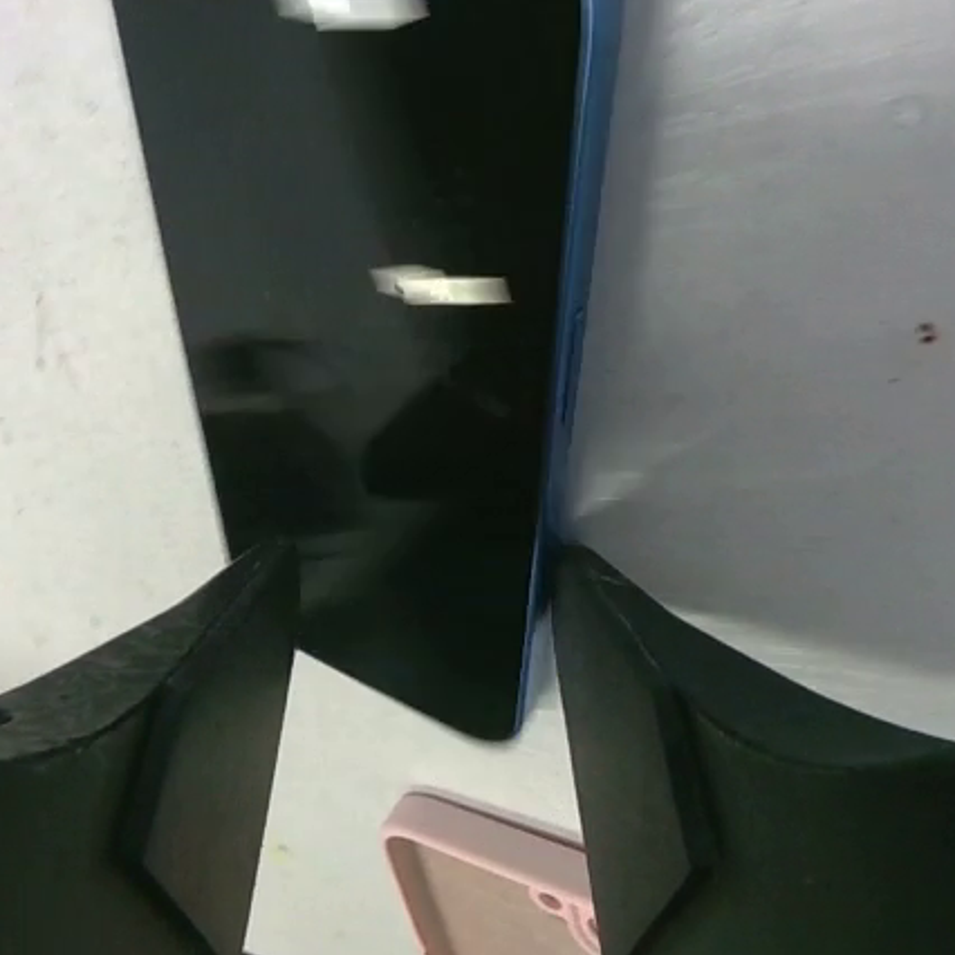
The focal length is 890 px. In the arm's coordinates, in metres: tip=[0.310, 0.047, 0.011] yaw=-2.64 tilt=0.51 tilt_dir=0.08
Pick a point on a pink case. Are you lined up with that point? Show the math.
Pink case: pixel (496, 888)
Where the gripper would land: (426, 561)
Error right in the image ≈ 0.015 m
Error up in the image ≈ -0.116 m
Image right, in the arm's axes = (cos(yaw), sin(yaw)) = (cos(-2.64), sin(-2.64)) = (-0.877, -0.481)
Image up, in the arm's axes = (-sin(yaw), cos(yaw)) = (0.481, -0.877)
Move = error right · image right + error up · image up = 0.015 · (-0.877, -0.481) + (-0.116) · (0.481, -0.877) = (-0.069, 0.095) m
Target = tip + move = (0.310, 0.047) + (-0.069, 0.095) = (0.241, 0.142) m
Length of the move = √((-0.069)² + 0.095²) = 0.117 m
Lined up (within 0.02 m)? 0.117 ≥ 0.02, so no
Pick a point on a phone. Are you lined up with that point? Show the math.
Phone: pixel (371, 93)
Where the gripper would land: (426, 561)
Error right in the image ≈ -0.006 m
Error up in the image ≈ 0.077 m
Image right, in the arm's axes = (cos(yaw), sin(yaw)) = (cos(-2.64), sin(-2.64)) = (-0.877, -0.481)
Image up, in the arm's axes = (-sin(yaw), cos(yaw)) = (0.481, -0.877)
Move = error right · image right + error up · image up = -0.006 · (-0.877, -0.481) + 0.077 · (0.481, -0.877) = (0.042, -0.065) m
Target = tip + move = (0.310, 0.047) + (0.042, -0.065) = (0.352, -0.018) m
Length of the move = √(0.042² + (-0.065)²) = 0.077 m
Lined up (within 0.02 m)? 0.077 ≥ 0.02, so no
